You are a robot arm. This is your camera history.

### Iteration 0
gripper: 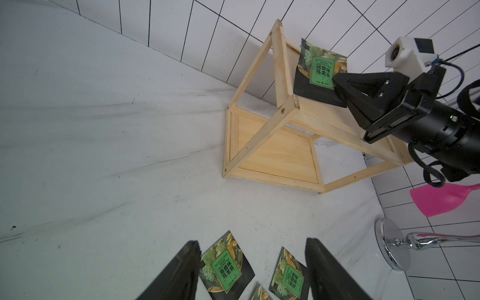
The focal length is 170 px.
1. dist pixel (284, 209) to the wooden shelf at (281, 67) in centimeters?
30.1
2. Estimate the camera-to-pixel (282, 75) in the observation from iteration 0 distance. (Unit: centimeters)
22.5

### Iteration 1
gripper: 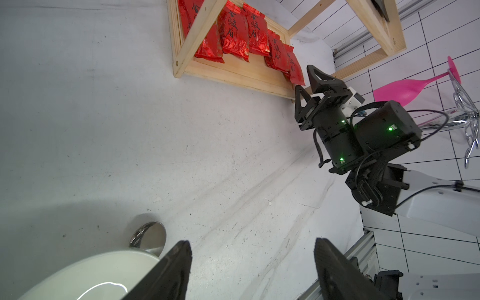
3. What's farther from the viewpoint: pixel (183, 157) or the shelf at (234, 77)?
shelf at (234, 77)
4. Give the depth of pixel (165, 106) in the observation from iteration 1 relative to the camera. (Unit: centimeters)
24.0
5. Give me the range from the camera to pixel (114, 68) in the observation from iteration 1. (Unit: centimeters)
20.6
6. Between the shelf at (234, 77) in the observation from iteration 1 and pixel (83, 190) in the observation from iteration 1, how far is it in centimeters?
25.3
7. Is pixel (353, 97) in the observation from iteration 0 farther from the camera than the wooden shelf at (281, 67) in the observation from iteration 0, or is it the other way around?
wooden shelf at (281, 67) in the observation from iteration 0
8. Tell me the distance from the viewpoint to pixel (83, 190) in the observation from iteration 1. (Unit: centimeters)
17.3
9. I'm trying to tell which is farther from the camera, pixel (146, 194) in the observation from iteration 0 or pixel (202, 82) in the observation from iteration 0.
pixel (202, 82) in the observation from iteration 0
